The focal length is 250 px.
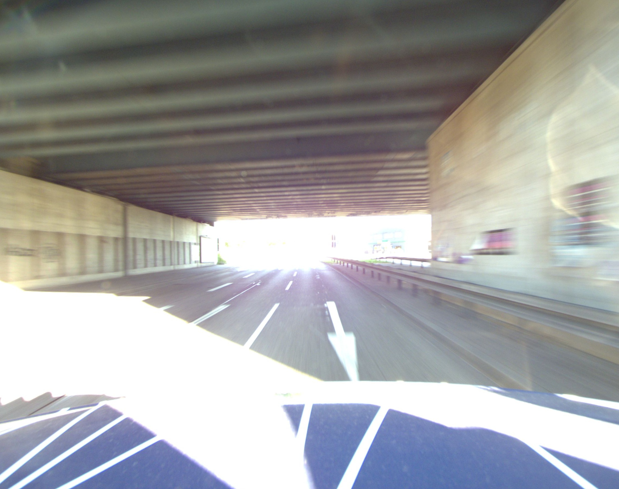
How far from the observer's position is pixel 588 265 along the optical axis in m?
3.06

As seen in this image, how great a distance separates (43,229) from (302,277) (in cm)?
1246

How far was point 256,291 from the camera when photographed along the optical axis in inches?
438

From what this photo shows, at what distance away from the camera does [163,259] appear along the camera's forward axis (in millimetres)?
19423

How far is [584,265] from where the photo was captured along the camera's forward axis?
3106mm

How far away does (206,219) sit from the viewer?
2660cm

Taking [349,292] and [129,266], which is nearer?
[349,292]

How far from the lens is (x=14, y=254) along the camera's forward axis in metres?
9.93

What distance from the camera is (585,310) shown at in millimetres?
3045

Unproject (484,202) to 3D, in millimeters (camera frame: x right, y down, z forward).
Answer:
(3469, -825, 4998)

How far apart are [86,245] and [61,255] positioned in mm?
1381

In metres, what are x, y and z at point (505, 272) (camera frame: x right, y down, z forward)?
(3.48, 0.51, 4.41)

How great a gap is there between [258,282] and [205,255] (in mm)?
14378

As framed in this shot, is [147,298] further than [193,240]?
No

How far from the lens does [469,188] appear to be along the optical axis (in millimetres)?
5506

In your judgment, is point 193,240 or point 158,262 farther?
point 193,240

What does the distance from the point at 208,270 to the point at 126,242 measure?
6860 millimetres

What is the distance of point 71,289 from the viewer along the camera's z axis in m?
11.5

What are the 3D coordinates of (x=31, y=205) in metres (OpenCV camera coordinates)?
(-11.30, -1.55, 10.62)

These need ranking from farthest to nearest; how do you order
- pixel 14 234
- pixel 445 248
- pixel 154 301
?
pixel 14 234, pixel 154 301, pixel 445 248

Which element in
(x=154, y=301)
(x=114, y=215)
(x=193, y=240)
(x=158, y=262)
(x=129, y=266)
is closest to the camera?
(x=154, y=301)

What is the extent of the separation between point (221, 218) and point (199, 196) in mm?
9887

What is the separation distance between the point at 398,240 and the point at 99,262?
62.5 meters
